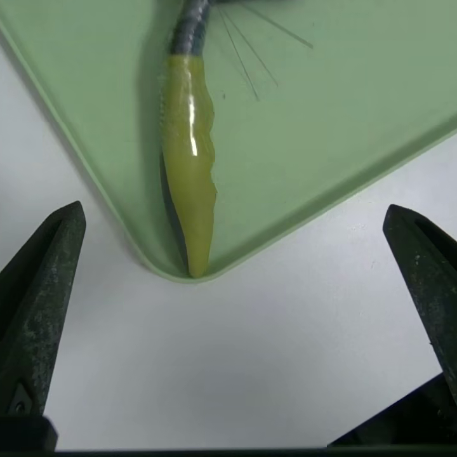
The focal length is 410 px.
Let me know the depth of the yellow-green handle.
[A] 210 mm [B] 46 mm [C] 451 mm [D] 98 mm
[A] 210 mm
Is the yellow-green handle's width under 10 mm?
[A] Yes [B] No
[B] No
In the real world, how long is the yellow-green handle?
[A] 114 mm [B] 453 mm [C] 227 mm
[A] 114 mm
